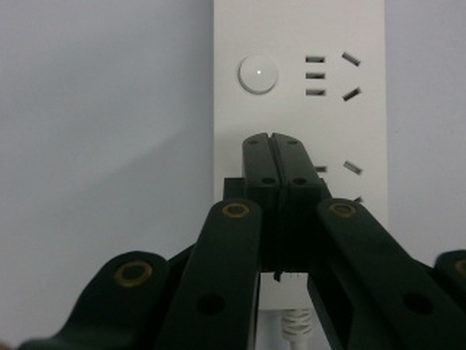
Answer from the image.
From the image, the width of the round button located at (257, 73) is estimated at 1.5 cm.
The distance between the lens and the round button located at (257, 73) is 12.0 cm.
